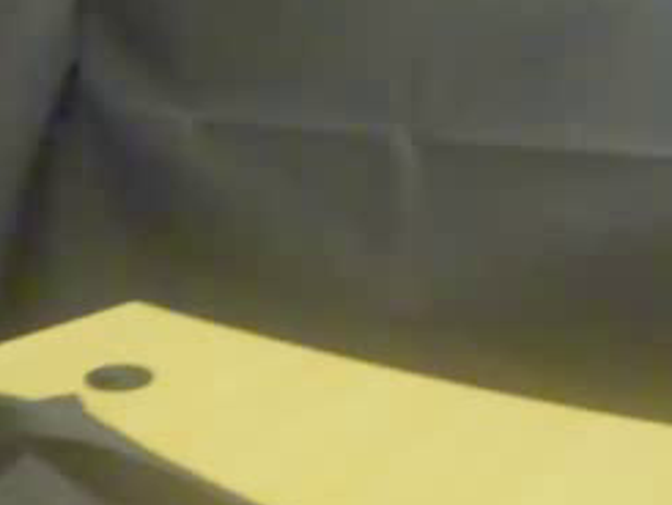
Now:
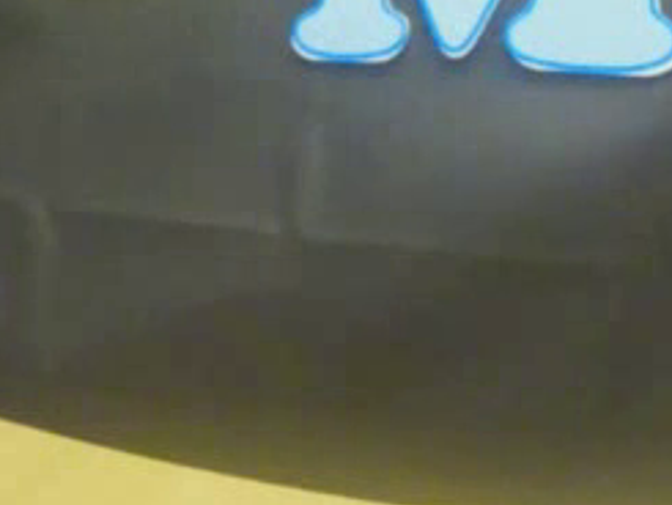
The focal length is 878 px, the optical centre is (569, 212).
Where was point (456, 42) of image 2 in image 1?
out of view
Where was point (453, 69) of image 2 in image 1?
out of view
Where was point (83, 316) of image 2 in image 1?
[452, 257]
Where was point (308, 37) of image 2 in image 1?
out of view
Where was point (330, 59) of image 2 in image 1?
out of view
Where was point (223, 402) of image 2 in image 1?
[613, 349]
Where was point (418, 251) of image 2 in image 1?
out of view
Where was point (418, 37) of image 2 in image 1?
out of view
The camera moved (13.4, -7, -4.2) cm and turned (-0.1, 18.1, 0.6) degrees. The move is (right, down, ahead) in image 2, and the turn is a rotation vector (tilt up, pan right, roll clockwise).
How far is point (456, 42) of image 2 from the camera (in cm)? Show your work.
In image 1: out of view, so can't triangulate
Depth by eye ≈ 73.0 cm
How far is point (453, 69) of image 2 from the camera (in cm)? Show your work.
In image 1: out of view, so can't triangulate
Depth by eye ≈ 73.7 cm
